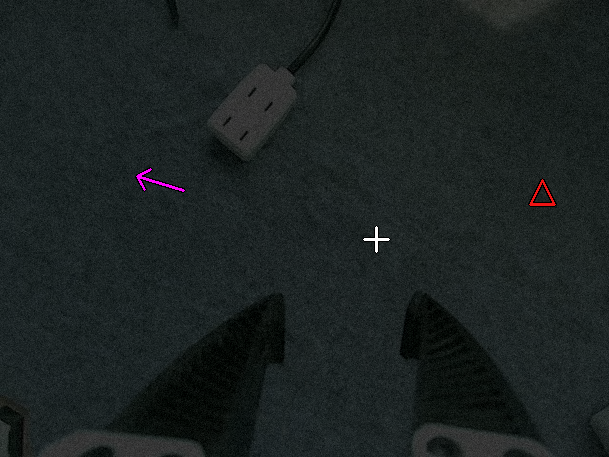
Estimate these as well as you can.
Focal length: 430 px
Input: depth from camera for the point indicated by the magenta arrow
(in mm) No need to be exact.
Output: 255
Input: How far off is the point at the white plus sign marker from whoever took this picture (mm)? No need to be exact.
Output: 258
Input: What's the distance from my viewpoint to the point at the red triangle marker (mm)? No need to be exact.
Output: 264
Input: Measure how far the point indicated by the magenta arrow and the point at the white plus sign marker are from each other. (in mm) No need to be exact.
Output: 147
